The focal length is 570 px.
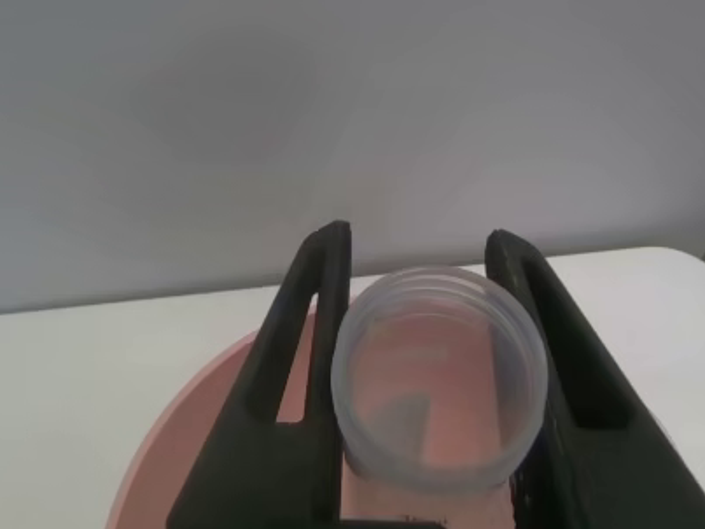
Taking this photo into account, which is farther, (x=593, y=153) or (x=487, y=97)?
(x=593, y=153)

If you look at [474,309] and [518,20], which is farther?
[518,20]

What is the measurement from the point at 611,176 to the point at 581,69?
6.2cm

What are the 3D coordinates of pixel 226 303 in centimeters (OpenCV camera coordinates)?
(-6.1, 1.9, 28.0)

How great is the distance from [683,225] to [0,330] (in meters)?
0.340

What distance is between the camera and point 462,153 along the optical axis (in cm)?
22.7

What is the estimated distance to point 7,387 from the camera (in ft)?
0.864

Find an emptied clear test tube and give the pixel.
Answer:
(424, 380)

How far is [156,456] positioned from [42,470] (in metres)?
0.108

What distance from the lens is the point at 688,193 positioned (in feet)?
0.835

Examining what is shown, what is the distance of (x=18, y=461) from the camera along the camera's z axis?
0.241 m

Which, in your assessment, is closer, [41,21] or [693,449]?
[41,21]

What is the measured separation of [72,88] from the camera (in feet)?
0.633

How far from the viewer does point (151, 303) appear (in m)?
0.284

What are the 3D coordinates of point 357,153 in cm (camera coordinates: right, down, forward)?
(0.2, -4.3, 22.4)

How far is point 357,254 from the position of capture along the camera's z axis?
0.897 feet

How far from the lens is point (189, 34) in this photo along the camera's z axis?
181 mm

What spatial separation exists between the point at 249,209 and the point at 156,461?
0.114 metres
